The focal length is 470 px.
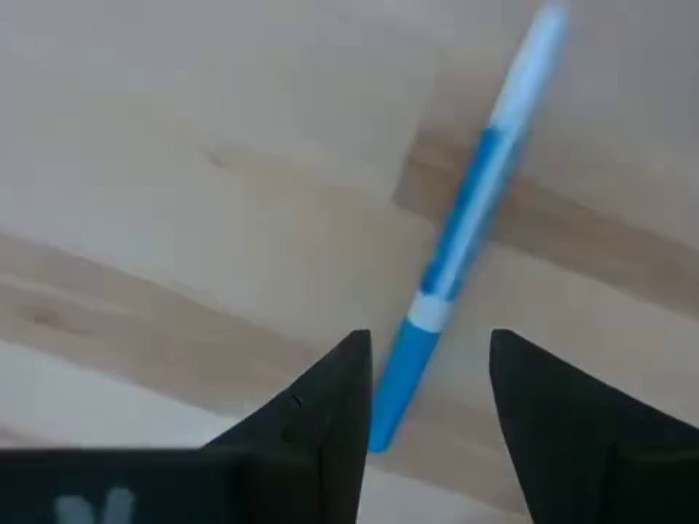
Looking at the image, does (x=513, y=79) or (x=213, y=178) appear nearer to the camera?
(x=513, y=79)

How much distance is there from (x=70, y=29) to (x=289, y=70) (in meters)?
0.065

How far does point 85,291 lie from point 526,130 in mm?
156

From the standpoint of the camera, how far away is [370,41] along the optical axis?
0.133 m

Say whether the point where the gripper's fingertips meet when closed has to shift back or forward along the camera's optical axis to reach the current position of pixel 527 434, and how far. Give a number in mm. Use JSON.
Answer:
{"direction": "back", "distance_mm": 26}

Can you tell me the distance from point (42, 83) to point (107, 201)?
38 mm

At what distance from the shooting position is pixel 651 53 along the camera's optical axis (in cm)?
12.3

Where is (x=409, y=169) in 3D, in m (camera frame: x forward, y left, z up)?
(0.142, -0.019, 0.028)

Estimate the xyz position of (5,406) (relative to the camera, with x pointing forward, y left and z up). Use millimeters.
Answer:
(192, 133, -56)

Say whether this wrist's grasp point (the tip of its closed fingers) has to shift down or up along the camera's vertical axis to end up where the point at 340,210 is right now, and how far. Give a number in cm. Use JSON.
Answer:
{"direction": "up", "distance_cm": 3.6}

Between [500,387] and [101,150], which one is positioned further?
[101,150]

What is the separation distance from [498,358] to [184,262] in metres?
0.110

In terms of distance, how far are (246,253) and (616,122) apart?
120 mm

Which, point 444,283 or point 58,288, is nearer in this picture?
point 444,283

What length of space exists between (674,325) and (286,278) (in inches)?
5.06

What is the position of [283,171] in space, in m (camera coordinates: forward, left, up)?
(0.148, 0.020, 0.028)

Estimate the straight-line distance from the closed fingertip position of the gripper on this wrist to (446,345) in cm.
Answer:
5.3

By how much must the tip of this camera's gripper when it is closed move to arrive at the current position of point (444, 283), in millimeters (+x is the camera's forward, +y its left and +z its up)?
(37, -11, 13)

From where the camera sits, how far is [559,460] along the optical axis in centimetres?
7.0

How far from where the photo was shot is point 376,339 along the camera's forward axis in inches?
6.35

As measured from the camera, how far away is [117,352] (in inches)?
6.99

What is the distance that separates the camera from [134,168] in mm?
155

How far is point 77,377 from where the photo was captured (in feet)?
0.601

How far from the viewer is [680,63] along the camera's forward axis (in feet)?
0.401

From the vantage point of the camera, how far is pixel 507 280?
14.8cm

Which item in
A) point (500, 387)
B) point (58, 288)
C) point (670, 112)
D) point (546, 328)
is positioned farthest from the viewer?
point (58, 288)

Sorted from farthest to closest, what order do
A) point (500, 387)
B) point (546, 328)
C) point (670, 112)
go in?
point (546, 328)
point (670, 112)
point (500, 387)
